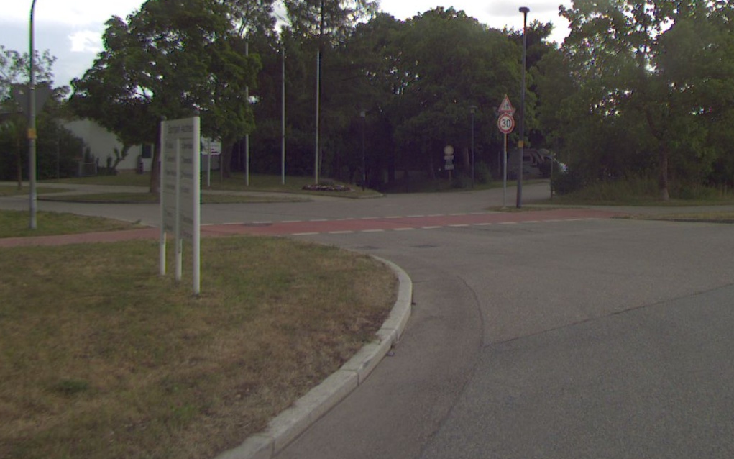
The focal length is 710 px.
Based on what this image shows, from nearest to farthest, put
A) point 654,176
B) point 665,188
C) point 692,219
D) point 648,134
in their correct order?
point 692,219 → point 665,188 → point 654,176 → point 648,134

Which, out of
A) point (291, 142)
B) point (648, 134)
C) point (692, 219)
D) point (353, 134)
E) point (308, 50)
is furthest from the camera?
point (353, 134)

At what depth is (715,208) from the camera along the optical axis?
2040 cm

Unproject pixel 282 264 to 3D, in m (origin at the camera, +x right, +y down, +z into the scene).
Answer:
(-1.07, 0.41, 9.32)

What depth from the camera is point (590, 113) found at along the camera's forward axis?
26.9m

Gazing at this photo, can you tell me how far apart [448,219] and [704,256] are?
25.3ft

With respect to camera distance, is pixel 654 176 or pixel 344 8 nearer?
pixel 654 176

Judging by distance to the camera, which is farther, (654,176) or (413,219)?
(654,176)

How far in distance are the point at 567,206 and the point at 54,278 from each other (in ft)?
54.5

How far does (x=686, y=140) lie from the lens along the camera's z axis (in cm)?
2417

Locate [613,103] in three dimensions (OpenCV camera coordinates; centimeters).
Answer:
(964, -470, 2707)

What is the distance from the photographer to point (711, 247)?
11163 millimetres

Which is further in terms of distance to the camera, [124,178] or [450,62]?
[450,62]

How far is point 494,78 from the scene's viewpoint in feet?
149

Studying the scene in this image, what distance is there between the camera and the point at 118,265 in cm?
960

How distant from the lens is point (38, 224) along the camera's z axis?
55.6 feet

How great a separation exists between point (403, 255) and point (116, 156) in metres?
41.5

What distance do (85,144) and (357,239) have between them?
40.3 m

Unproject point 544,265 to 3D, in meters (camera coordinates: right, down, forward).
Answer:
(2.44, 0.47, 9.79)

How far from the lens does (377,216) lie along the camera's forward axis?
18941mm

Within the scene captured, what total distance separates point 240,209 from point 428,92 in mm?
28332

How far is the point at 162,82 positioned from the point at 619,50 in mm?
18107

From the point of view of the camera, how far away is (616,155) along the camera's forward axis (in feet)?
93.6
